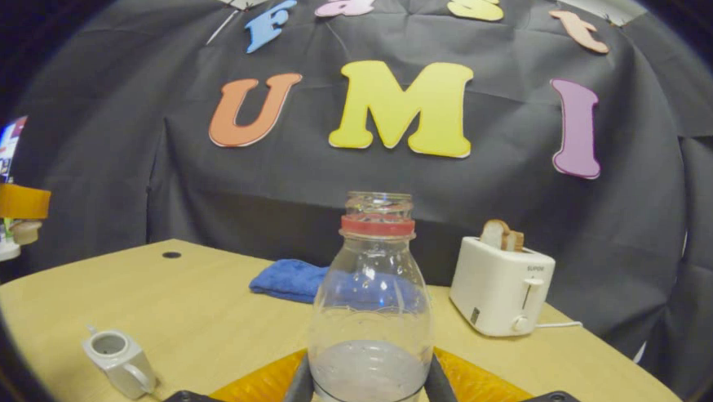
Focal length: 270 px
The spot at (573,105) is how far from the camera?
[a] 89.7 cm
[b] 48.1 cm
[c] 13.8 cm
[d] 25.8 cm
b
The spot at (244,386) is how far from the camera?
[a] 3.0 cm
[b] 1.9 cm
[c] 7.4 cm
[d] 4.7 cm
c
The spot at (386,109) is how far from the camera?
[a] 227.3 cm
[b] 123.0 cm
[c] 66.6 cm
c
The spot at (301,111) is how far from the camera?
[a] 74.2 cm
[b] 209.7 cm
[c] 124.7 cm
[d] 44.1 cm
a
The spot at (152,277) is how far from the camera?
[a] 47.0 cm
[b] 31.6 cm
a
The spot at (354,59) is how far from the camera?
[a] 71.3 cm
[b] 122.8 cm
a
